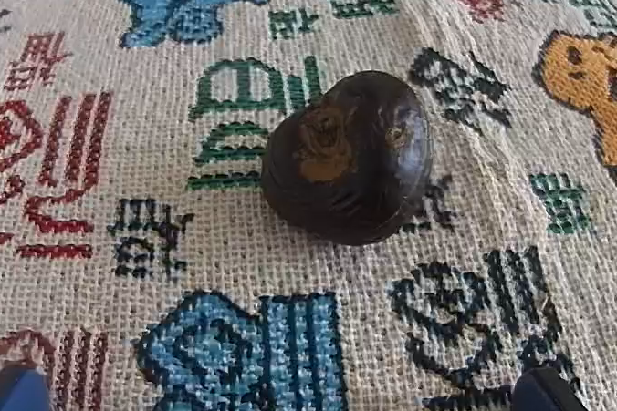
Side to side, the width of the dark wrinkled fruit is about 4 centimetres.
